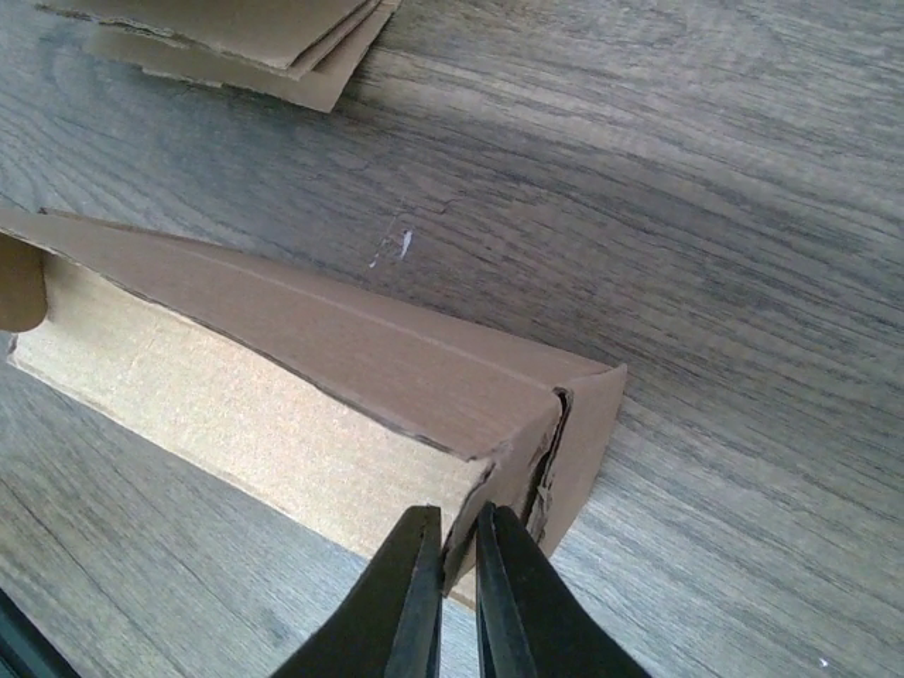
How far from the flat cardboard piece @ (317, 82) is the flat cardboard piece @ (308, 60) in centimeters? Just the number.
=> 1.2
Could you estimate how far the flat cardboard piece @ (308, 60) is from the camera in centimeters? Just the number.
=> 22.7
